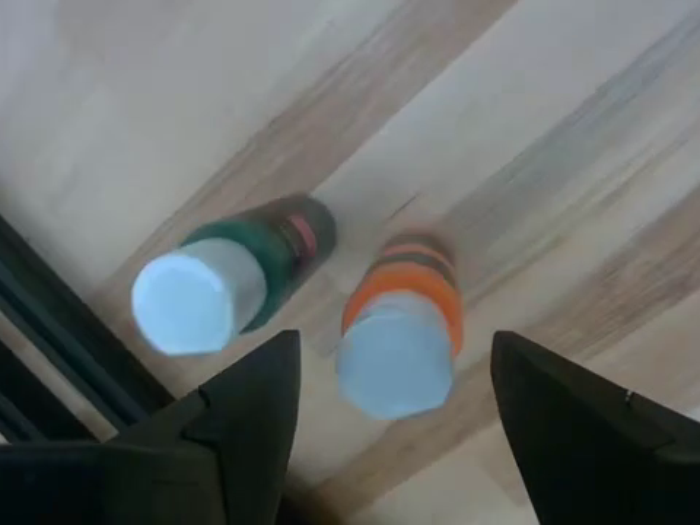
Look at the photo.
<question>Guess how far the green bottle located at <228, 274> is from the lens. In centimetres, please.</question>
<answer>11.1 centimetres.</answer>
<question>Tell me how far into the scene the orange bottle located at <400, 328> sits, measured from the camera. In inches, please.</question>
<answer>4.3 inches.</answer>
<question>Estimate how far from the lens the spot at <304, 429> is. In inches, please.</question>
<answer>8.8 inches.</answer>
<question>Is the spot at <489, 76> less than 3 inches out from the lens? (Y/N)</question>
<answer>N.</answer>
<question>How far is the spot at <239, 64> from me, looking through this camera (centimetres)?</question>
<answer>18.9 centimetres.</answer>
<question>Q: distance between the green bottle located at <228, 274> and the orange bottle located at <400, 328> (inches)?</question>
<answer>1.6 inches.</answer>
